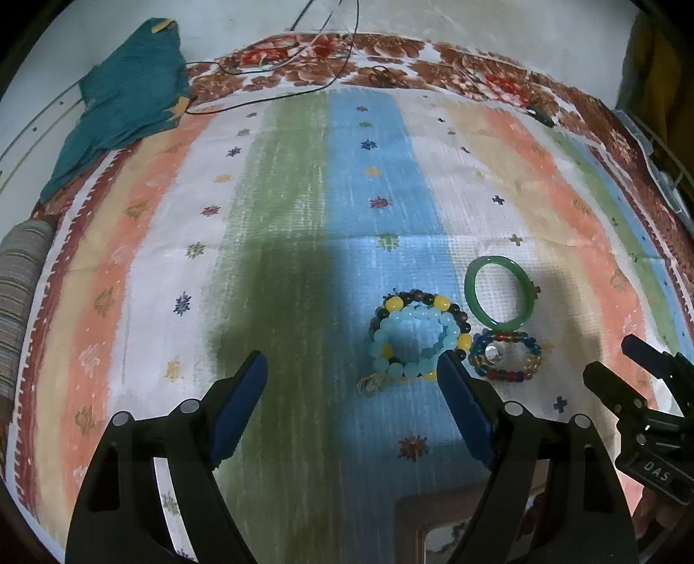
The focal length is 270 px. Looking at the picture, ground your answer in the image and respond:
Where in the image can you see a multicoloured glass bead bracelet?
(505,357)

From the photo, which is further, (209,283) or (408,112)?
(408,112)

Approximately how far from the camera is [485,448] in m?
0.065

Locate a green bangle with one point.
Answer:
(499, 292)

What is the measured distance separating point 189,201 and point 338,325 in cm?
23.6

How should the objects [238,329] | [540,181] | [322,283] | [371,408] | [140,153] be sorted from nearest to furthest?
[371,408], [238,329], [322,283], [540,181], [140,153]

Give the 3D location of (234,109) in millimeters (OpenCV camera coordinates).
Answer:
(-224, -335, 389)

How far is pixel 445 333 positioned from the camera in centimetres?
20.1

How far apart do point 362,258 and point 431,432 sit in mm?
154

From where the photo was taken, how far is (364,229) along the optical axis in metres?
0.250

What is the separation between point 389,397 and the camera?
0.178 metres

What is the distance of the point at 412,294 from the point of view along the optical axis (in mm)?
217

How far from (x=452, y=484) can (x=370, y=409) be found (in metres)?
0.089

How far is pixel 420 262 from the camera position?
0.763 ft

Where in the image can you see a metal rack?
[668, 161]

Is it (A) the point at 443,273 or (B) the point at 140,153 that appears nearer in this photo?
(A) the point at 443,273

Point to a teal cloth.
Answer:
[126, 100]

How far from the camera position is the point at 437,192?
0.278m

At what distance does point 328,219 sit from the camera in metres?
0.255

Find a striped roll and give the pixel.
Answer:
(18,295)

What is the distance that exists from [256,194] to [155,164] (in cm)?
24.1

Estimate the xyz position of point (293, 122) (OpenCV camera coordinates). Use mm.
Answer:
(-91, -256, 353)

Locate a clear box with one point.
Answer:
(434, 527)
